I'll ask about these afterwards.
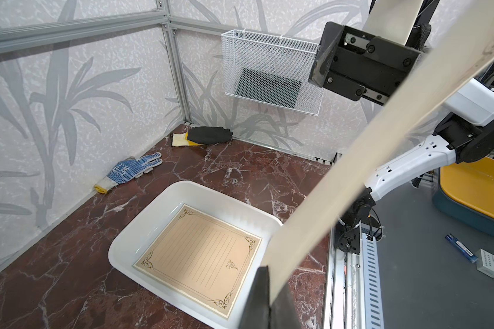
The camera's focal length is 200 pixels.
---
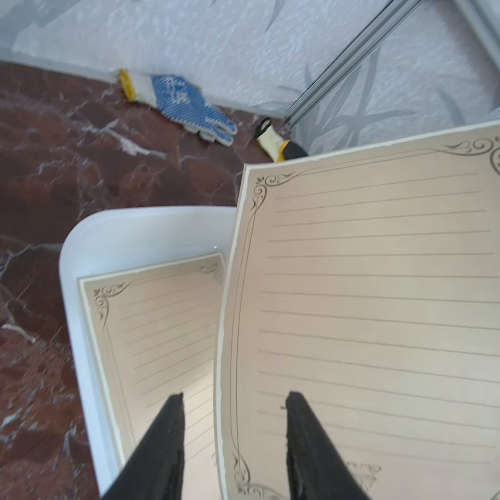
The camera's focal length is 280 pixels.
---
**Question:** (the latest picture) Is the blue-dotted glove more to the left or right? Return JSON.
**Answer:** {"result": "left"}

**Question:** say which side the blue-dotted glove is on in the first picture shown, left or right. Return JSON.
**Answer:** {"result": "left"}

